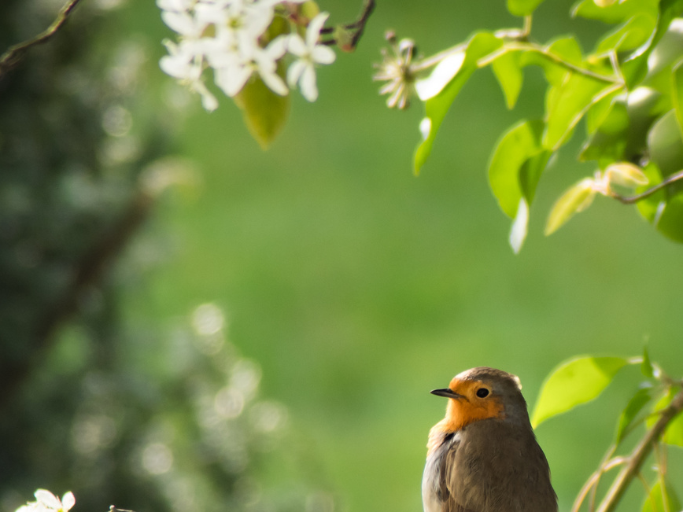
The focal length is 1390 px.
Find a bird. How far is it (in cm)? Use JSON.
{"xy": [489, 496], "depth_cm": 67.6}
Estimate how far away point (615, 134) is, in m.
0.714
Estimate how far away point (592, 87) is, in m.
0.686
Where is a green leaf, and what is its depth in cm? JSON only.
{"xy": [449, 88], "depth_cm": 63.3}
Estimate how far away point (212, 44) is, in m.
0.455
